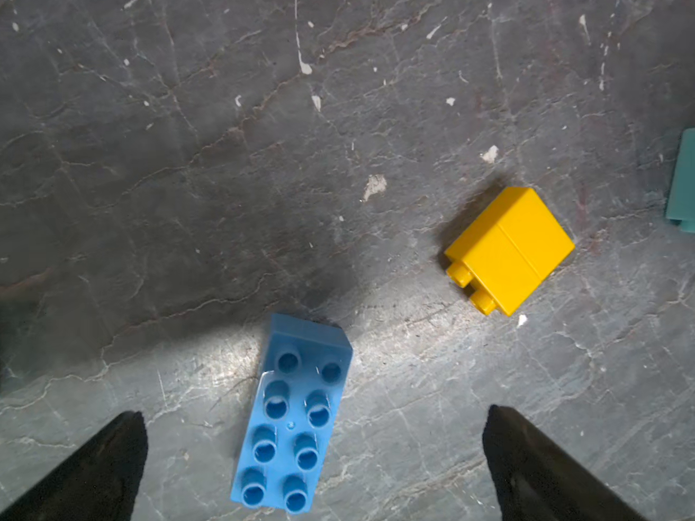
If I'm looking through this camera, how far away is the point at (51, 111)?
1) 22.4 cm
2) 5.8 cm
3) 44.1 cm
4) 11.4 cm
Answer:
4
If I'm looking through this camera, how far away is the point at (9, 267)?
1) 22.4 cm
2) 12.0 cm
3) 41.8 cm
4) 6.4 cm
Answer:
2
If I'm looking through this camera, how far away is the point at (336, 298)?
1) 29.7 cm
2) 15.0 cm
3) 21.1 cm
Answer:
2
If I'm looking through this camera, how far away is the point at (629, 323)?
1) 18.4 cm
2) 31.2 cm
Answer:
1
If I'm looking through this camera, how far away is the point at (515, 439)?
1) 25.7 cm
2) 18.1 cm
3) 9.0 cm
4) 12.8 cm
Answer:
3
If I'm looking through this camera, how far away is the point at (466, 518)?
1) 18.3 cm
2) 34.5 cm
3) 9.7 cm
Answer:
1
